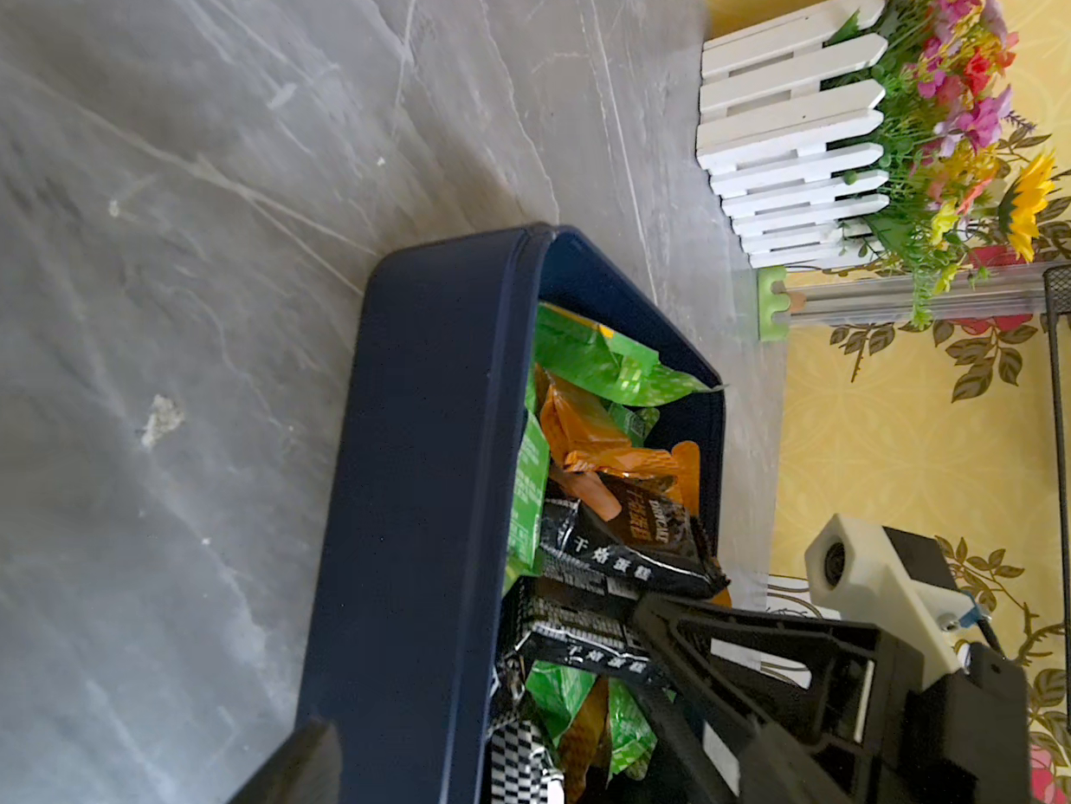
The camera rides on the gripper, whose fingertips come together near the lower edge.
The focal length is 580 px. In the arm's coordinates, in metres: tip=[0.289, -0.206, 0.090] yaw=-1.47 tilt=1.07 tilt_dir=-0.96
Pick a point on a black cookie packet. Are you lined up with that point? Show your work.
Black cookie packet: at (630, 545)
Where the gripper would land if lowered straight down: (230, 647)
Error right in the picture ≈ 0.106 m
Error up in the picture ≈ 0.009 m
Picture right, in the arm's axes = (cos(yaw), sin(yaw)) = (cos(-1.47), sin(-1.47)) = (0.101, -0.995)
Picture up, in the arm's axes = (-sin(yaw), cos(yaw)) = (0.995, 0.101)
Move = error right × picture right + error up × picture up = 0.106 × (0.101, -0.995) + 0.009 × (0.995, 0.101) = (0.020, -0.105) m
New position = tip + move = (0.289, -0.206) + (0.020, -0.105) = (0.309, -0.311) m
Distance to move = √(0.020² + (-0.105)²) = 0.107 m
Lined up (within 0.02 m)? 0.107 ≥ 0.02, so no
